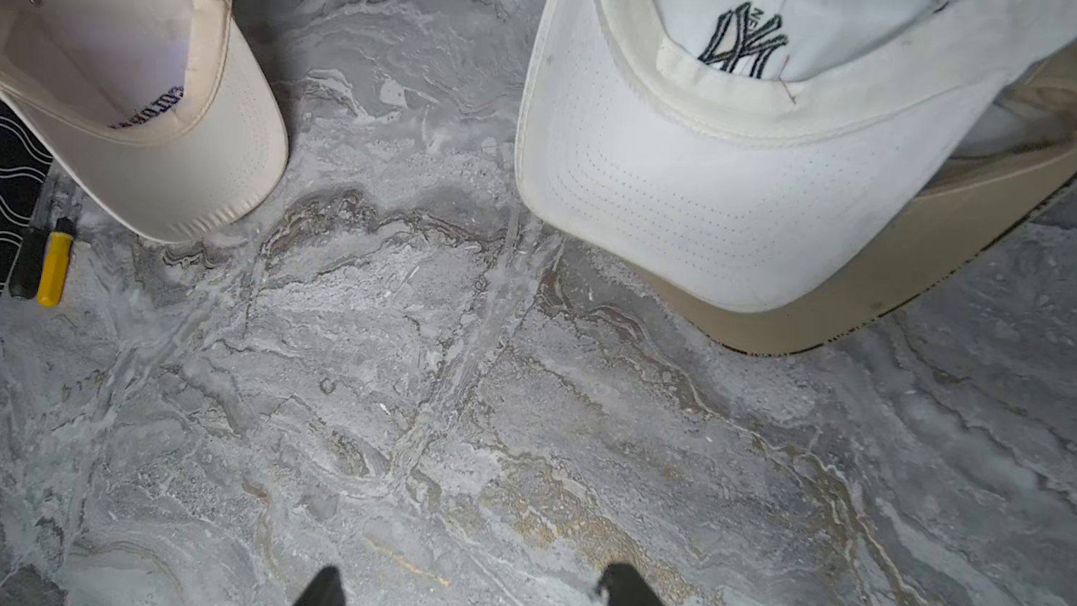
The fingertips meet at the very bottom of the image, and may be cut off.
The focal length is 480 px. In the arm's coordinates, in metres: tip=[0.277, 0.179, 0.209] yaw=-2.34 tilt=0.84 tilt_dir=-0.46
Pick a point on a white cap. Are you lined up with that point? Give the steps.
White cap: pixel (704, 183)
Where the gripper would land if lowered straight down: (596, 529)
Gap right in the picture ≈ 0.073 m
Gap up in the picture ≈ 0.161 m
Picture right, in the arm's axes = (cos(yaw), sin(yaw)) = (cos(-2.34), sin(-2.34)) = (-0.696, -0.718)
Picture up, in the arm's axes = (-sin(yaw), cos(yaw)) = (0.718, -0.696)
Move = gap right · picture right + gap up · picture up = 0.073 · (-0.696, -0.718) + 0.161 · (0.718, -0.696) = (0.065, -0.164) m
Target = tip + move = (0.277, 0.179) + (0.065, -0.164) = (0.342, 0.015) m
Length of the move = √(0.065² + (-0.164)²) = 0.176 m
Lined up (within 0.02 m)? 0.176 ≥ 0.02, so no
